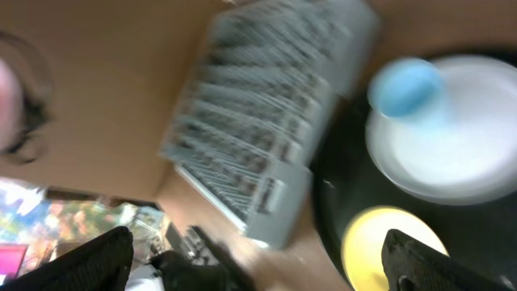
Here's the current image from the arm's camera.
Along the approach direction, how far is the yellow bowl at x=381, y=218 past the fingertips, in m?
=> 0.204 m
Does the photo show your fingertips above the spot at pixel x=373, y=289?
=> yes
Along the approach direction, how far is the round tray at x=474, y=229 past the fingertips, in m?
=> 0.162 m
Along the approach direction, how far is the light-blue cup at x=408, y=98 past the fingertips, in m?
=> 0.260 m
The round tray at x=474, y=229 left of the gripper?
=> no
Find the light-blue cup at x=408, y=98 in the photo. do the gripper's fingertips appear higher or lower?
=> lower
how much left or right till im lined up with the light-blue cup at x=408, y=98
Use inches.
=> right by 7.6 in
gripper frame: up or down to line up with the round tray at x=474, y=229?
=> down
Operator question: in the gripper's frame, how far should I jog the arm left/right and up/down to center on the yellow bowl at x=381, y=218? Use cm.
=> right by 16.5 cm; down by 16.1 cm
